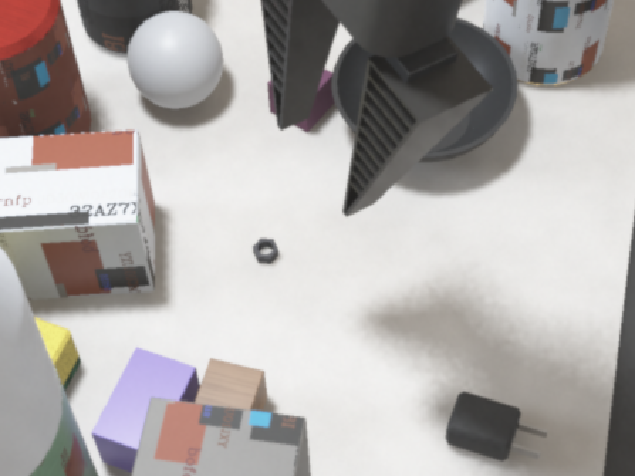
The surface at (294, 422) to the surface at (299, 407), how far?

My estimate is 5.3 inches.

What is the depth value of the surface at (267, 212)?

About 31.6 inches from the camera.

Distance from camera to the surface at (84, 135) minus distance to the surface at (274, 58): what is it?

About 5.1 inches.

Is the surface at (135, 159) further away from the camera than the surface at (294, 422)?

yes

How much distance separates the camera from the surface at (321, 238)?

Roughly 31.2 inches.

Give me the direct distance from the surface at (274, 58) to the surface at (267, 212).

Close to 7.7 inches.

